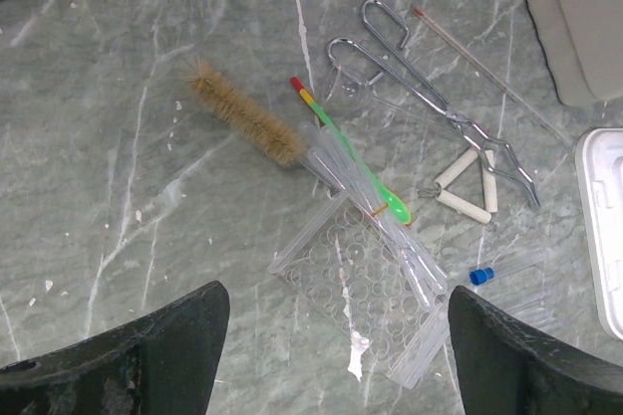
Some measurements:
Tell me the width of the small brush at pixel 248,118 in the real world.
2.5 centimetres
Tell me which of the small brush at pixel 248,118 and the beige bin at pixel 621,44 sits nearer to the lens.
A: the beige bin B: the small brush
B
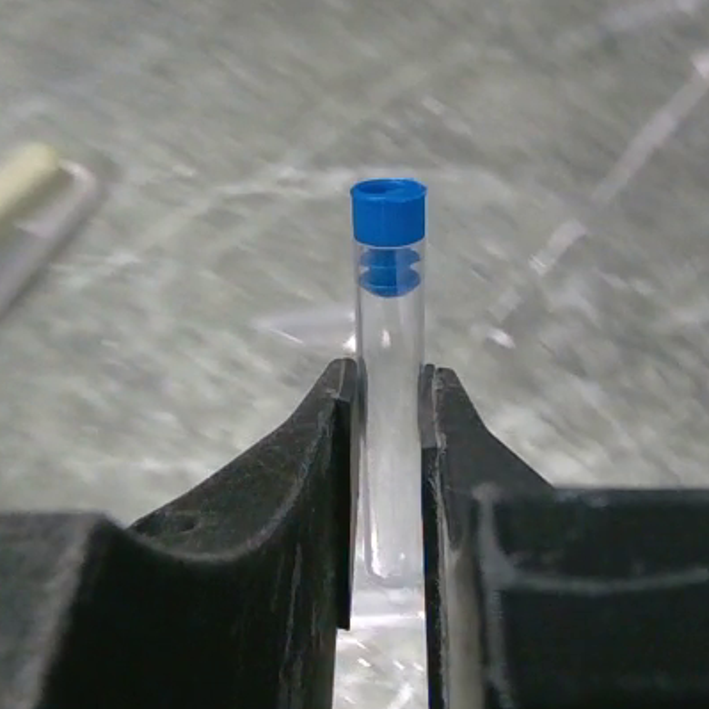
Tell me the width of the bright blue cap at pixel 384,198 in the real world.
1.2 centimetres
